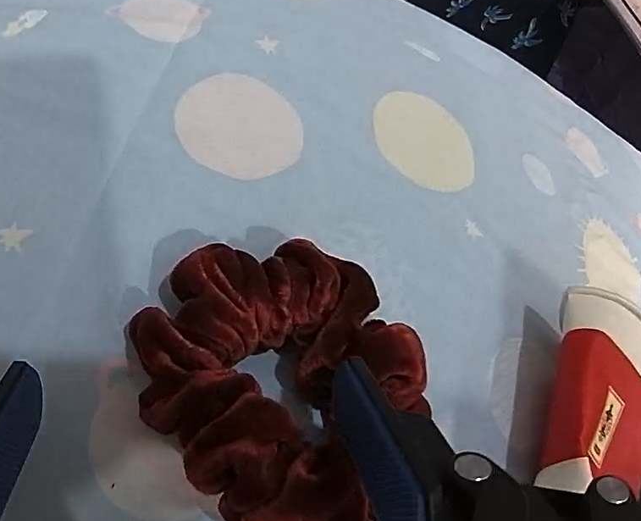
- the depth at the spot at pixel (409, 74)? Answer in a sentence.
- The spot at pixel (409, 74) has a depth from the camera of 0.23 m.
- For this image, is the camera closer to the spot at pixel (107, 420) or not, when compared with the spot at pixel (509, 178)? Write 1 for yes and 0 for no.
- 1
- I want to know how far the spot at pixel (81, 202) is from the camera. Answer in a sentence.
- Along the camera's viewing axis, the spot at pixel (81, 202) is 0.14 m out.
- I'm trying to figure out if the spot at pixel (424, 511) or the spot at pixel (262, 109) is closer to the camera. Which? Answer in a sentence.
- Weighing the spot at pixel (424, 511) against the spot at pixel (262, 109) for camera distance, the nearer is the spot at pixel (424, 511).
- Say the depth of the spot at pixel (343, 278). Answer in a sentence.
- From the lens, the spot at pixel (343, 278) is about 0.14 m away.
